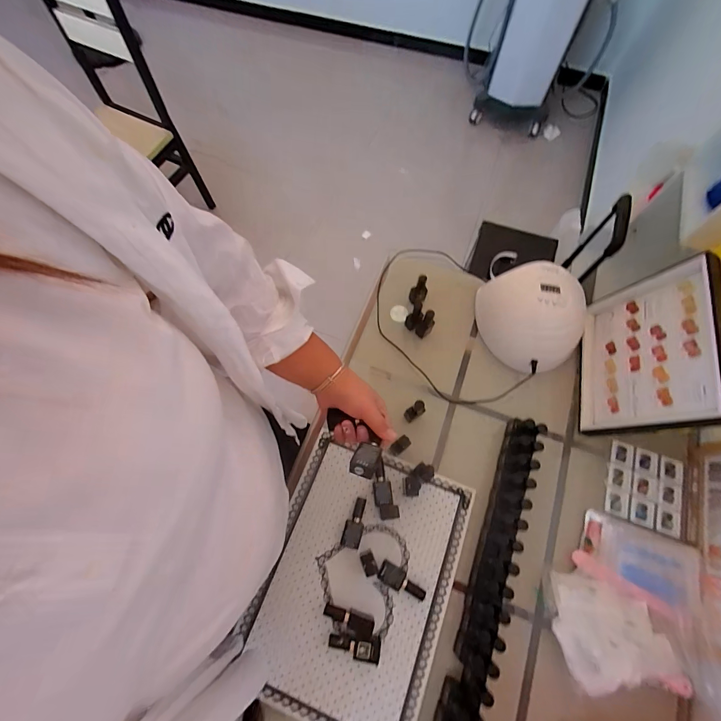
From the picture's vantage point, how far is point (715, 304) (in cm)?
53.0

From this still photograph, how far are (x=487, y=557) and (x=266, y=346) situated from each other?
0.461 metres

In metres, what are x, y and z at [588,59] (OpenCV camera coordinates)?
(1.129, -1.490, 1.765)

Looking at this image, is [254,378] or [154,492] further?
[254,378]

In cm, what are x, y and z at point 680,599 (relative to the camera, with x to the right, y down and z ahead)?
(49.9, 37.3, 55.6)

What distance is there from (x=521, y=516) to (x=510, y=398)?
0.212 metres

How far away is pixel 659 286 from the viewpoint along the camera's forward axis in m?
0.621

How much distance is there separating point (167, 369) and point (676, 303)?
0.749 metres

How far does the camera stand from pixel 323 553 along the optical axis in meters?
0.593

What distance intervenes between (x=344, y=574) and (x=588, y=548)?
0.403 meters

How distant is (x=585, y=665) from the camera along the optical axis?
51.5cm

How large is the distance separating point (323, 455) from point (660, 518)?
58.8 cm

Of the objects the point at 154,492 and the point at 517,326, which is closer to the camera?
the point at 154,492

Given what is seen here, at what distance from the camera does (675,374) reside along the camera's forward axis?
55.4cm

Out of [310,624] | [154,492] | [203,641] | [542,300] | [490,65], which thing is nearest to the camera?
[154,492]

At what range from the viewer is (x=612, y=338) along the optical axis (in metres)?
0.677

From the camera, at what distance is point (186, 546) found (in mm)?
239

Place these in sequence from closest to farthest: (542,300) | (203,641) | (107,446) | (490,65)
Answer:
(107,446), (203,641), (542,300), (490,65)

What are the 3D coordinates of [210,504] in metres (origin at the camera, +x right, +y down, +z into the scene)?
(-0.114, 0.109, 0.270)

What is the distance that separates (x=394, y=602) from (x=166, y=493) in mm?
502

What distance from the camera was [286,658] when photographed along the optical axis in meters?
0.536

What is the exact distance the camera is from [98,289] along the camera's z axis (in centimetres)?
19.0

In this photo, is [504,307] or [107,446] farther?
[504,307]
